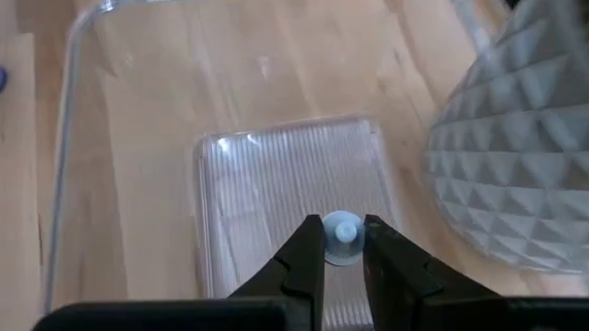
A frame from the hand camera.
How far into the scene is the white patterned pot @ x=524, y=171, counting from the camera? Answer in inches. 4.8
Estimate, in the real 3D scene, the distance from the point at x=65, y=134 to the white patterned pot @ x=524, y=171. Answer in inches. 10.3
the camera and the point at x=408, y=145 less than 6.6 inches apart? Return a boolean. False
